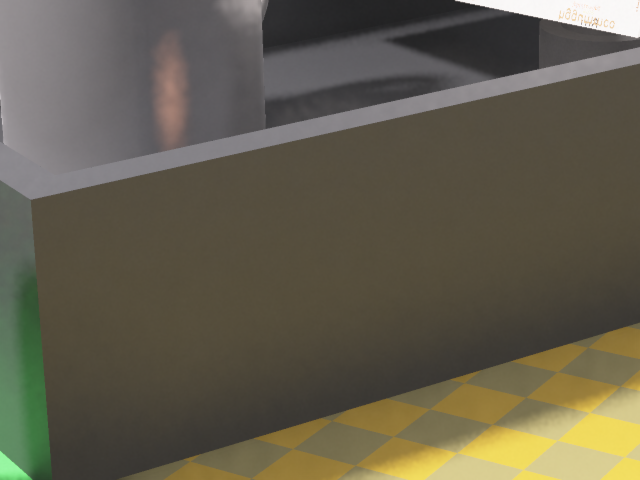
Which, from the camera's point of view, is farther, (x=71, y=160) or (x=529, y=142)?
(x=71, y=160)

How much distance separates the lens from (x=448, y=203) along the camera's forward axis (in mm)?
553

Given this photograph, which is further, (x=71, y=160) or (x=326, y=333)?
(x=71, y=160)

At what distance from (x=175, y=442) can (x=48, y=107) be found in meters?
0.19

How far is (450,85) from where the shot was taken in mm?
804

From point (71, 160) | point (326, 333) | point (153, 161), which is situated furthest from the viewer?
point (71, 160)

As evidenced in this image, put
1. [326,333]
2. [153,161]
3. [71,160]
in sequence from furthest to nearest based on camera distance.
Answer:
[71,160], [326,333], [153,161]

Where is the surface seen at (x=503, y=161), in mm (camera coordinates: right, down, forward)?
(47, -20, 559)

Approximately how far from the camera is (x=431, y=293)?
22.00 inches

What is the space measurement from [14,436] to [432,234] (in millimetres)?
116

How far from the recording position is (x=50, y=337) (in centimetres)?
50.1

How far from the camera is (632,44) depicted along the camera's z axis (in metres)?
0.79

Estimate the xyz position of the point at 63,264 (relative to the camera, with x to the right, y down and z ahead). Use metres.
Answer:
(-0.058, 0.006, 0.497)

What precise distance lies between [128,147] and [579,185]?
0.17 meters

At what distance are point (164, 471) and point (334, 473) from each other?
1.62 inches

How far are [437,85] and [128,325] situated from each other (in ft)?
1.03

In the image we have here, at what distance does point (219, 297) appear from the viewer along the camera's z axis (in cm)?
52.3

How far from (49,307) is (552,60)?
1.128ft

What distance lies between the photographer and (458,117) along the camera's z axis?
547mm

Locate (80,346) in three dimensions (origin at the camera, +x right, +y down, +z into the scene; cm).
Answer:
(-5.6, 2.5, 50.6)

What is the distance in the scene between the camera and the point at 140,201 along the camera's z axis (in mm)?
503

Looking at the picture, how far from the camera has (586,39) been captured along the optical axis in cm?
78.8
